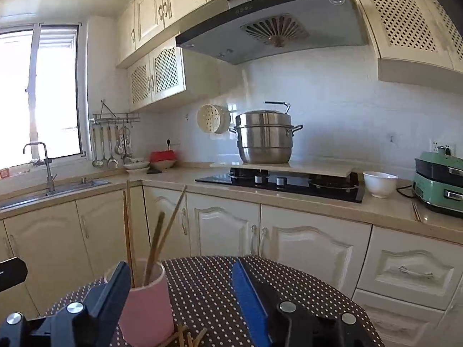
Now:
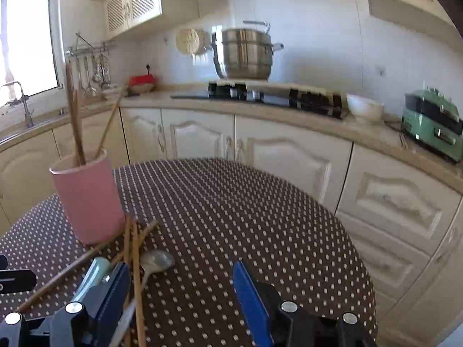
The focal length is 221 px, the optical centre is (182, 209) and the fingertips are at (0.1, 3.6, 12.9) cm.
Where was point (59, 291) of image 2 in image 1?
out of view
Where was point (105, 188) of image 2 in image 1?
[162, 304]
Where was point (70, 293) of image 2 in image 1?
out of view
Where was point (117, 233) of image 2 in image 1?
[168, 339]
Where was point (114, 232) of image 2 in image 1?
[165, 339]
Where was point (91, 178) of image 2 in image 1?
[151, 297]
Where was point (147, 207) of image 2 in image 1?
[193, 312]
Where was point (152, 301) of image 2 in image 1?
out of view
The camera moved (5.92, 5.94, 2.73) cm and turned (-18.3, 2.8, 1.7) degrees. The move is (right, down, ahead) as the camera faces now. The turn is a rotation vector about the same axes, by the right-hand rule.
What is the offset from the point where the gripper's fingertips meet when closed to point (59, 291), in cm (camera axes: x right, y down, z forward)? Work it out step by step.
Same point in image 1: out of view, so can't triangulate
Depth by eye ~ 21.5 cm
Right of the camera ~ -14.3 cm
Down from the camera ~ 9.7 cm
From the fingertips = (right, down, depth) - fingertips = (-14.3, 9.7, 21.5) - (0.1, 3.6, 12.9) = (-14.4, 6.1, 8.6) cm
Is that point where the fingertips would close? no
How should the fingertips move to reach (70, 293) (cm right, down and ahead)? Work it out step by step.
Same point in image 1: out of view, so can't triangulate
Depth by eye ~ 21.4 cm
Right of the camera ~ -12.6 cm
Down from the camera ~ 9.6 cm
From the fingertips = (right, down, depth) - fingertips = (-12.6, 9.6, 21.4) - (0.1, 3.6, 12.9) = (-12.7, 6.0, 8.5) cm
Is that point where the fingertips would close? no
